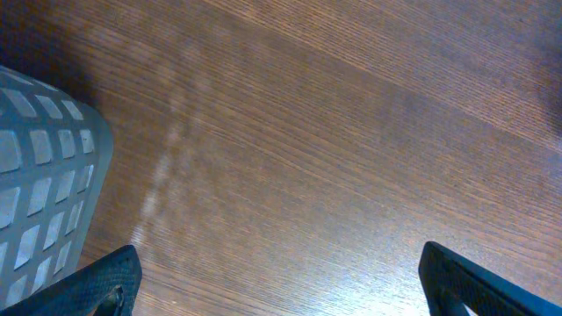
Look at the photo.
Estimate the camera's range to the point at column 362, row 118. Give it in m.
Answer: ~0.26 meters.
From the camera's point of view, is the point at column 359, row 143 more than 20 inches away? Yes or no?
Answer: No.
